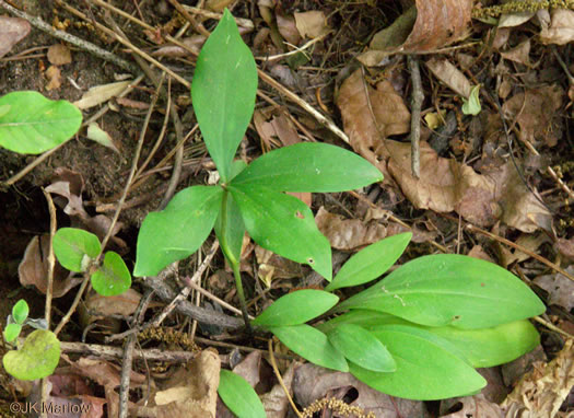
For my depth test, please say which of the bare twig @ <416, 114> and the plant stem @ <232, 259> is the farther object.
the bare twig

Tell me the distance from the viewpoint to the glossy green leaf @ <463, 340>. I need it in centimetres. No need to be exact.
roughly 38cm

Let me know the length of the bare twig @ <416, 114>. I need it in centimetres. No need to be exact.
roughly 6cm

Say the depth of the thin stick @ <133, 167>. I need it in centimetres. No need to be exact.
roughly 38cm

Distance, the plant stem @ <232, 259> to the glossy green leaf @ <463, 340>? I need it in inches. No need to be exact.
roughly 5in

